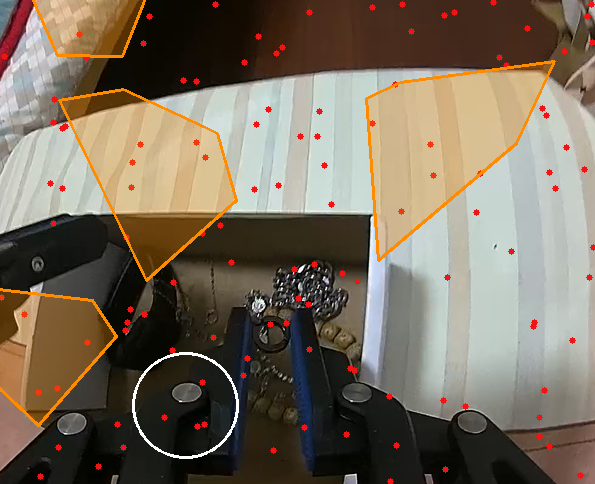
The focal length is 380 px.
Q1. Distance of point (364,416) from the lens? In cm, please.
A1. 7

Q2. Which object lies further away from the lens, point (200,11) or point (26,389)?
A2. point (200,11)

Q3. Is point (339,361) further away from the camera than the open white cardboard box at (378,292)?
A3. No.

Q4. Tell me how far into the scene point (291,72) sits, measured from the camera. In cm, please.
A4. 83

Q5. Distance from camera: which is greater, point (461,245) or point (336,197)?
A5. point (336,197)

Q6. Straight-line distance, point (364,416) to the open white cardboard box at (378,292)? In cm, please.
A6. 6

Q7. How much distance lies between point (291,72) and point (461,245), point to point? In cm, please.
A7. 76

